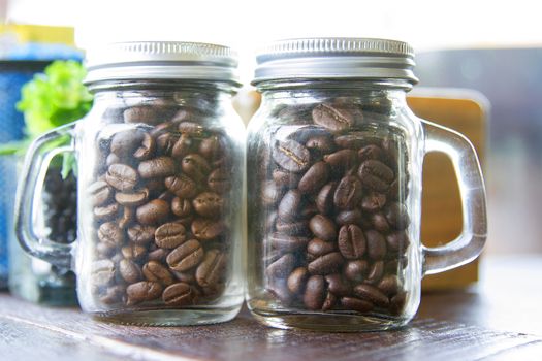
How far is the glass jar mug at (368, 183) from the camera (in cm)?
30.1
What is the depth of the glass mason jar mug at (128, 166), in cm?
31.0
